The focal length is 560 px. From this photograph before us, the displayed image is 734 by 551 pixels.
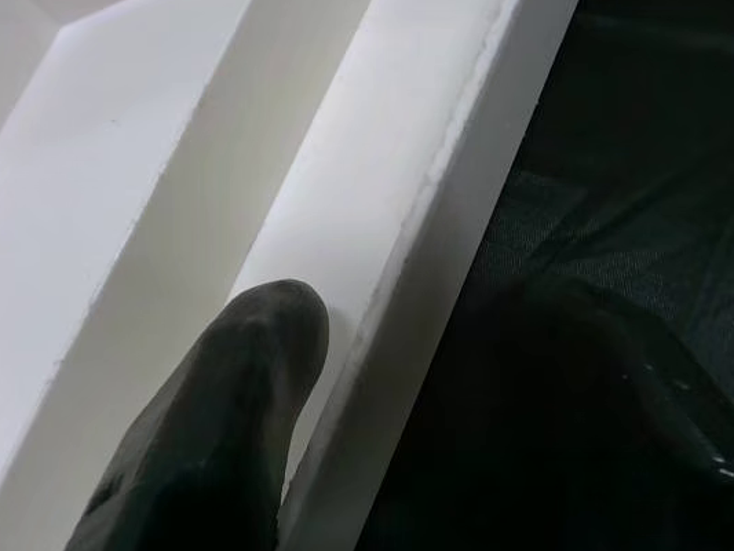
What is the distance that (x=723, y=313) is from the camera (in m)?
0.094

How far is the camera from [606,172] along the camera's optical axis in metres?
0.117

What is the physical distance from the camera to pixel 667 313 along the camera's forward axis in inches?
3.88

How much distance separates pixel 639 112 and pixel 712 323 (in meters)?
0.050

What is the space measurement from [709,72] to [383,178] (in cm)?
7.4

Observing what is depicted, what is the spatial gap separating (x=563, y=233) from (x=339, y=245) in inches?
2.03

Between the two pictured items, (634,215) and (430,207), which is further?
(634,215)

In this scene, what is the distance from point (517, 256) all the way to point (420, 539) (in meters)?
0.059

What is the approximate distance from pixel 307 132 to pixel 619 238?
0.091 metres

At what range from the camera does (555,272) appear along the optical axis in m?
0.110

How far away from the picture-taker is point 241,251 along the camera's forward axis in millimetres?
151

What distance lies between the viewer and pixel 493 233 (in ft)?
0.411

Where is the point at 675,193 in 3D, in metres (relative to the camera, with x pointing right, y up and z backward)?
(0.060, 0.016, -0.106)

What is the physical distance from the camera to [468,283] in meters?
0.120

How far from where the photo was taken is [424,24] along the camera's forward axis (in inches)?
5.87

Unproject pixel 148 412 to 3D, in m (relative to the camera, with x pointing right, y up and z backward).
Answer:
(-0.025, -0.015, -0.062)

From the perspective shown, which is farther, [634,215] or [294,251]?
[294,251]

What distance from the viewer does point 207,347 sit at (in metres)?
0.067

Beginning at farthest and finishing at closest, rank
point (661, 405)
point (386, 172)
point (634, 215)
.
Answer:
point (386, 172), point (634, 215), point (661, 405)

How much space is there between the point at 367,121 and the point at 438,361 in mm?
71

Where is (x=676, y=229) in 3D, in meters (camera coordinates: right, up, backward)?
(0.059, 0.009, -0.104)

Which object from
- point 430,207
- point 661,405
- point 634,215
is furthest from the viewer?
point 634,215

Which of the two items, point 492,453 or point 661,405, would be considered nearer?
point 661,405
